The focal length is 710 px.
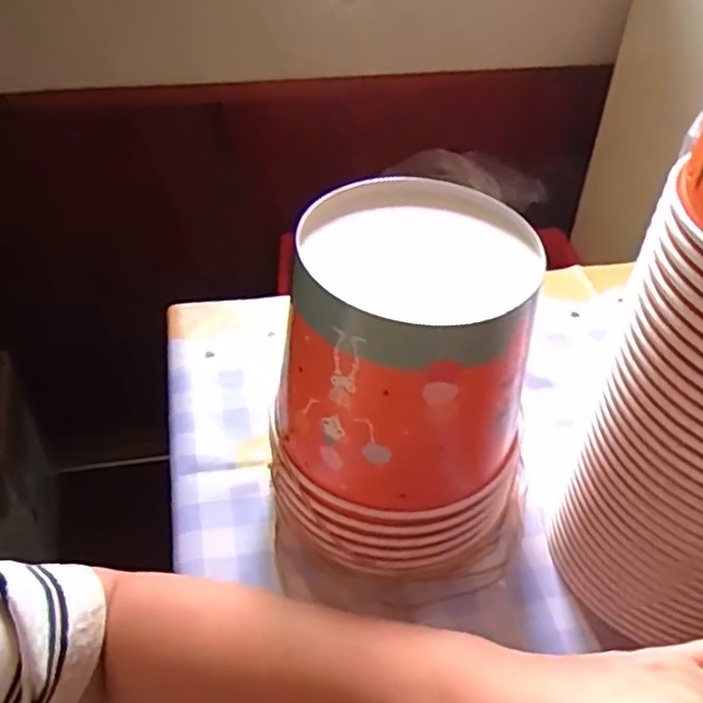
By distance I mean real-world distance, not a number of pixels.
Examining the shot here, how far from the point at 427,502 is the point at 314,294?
142mm

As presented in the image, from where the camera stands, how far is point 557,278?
67.2 centimetres

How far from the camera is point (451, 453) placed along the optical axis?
1.273 ft

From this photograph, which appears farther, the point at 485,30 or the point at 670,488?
the point at 485,30

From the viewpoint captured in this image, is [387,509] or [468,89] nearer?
[387,509]

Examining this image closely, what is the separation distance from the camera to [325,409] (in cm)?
38.1

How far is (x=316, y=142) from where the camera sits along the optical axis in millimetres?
1045

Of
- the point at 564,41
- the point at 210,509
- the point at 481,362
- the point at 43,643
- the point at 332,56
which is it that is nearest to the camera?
the point at 43,643

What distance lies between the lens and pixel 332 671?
0.912 feet

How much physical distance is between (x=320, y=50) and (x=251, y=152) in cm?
22.1

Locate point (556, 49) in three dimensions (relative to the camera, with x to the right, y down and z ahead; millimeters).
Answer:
(376, -554, 1296)

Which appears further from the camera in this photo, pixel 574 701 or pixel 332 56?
pixel 332 56

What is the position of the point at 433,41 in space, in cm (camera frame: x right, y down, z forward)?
(13.5, -51.1, 116.6)

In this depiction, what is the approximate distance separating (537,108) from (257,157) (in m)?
0.43

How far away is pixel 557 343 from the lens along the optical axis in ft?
2.03

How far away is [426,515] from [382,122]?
2.527ft

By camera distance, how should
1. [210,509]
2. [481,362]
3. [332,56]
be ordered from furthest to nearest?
[332,56]
[210,509]
[481,362]

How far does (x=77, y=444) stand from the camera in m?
1.29

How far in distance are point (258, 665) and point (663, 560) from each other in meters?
0.24

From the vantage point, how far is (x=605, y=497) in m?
0.41

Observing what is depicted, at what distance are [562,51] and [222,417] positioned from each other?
1.09 meters

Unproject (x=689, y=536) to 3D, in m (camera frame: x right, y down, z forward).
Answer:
(0.189, 0.103, 0.396)

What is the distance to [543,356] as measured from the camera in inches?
23.35
